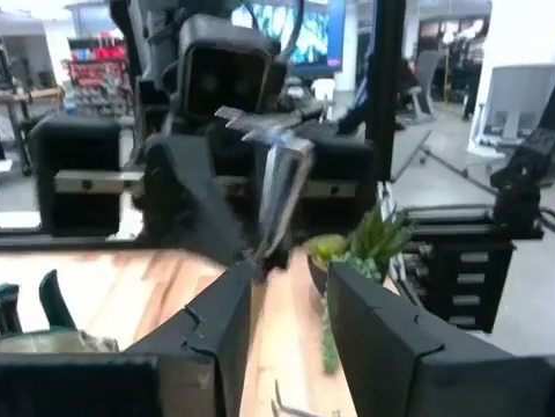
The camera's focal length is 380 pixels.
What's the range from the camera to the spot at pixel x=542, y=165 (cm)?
The range from the camera to the spot at pixel x=542, y=165 is 57.5 cm.

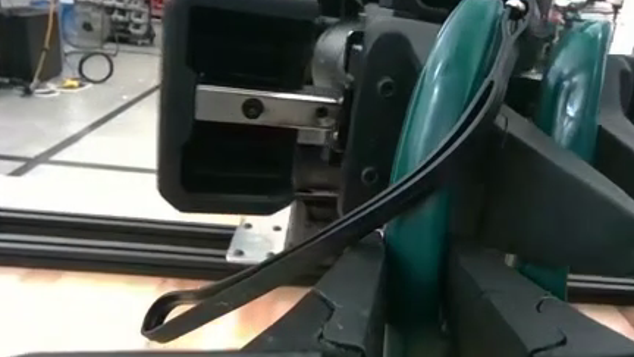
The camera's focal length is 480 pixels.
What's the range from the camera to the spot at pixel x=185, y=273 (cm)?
The range from the camera to the spot at pixel x=185, y=273 is 44.5 cm.

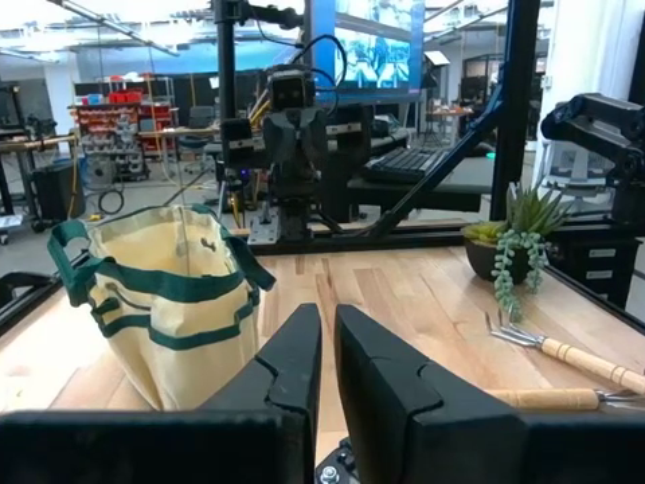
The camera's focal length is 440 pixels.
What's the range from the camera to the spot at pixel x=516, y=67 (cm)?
The range from the camera to the spot at pixel x=516, y=67 is 65.4 cm.

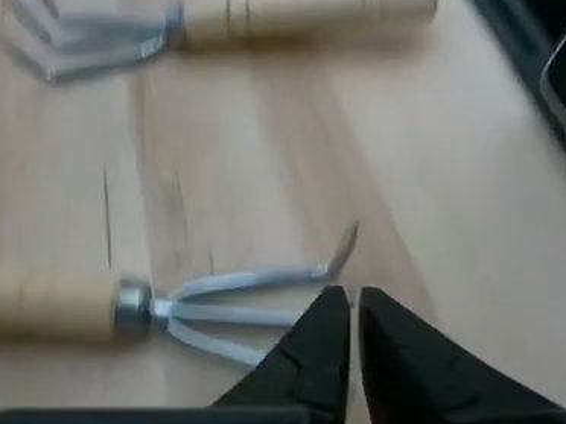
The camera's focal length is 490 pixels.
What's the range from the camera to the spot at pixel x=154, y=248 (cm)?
The range from the camera to the spot at pixel x=154, y=248 is 15.5 cm.

